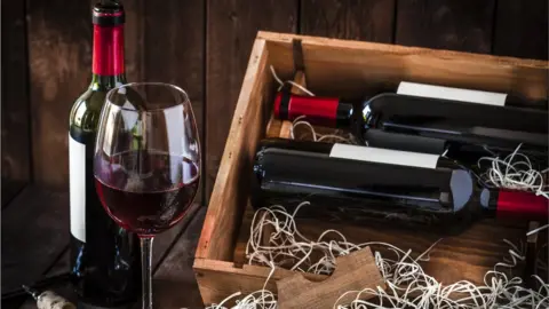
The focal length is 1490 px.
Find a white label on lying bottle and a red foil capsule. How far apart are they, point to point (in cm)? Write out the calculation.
White label on lying bottle: pixel (383, 156), depth ≈ 137.8 cm
Red foil capsule: pixel (307, 109), depth ≈ 147.0 cm
Offset in the image plane ≈ 8.3 cm
Depth offset = 147.0 - 137.8 = 9.2 cm
Distance = √(offset in the image plane² + depth offset²) = √(8.3² + 9.2²) = 12.4 cm
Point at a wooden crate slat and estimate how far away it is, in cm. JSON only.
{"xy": [236, 160], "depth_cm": 140.4}
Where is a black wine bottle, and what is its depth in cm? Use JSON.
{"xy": [359, 183], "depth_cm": 136.7}
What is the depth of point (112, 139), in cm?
123.1
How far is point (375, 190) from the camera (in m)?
1.365
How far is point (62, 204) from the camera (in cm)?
168.2
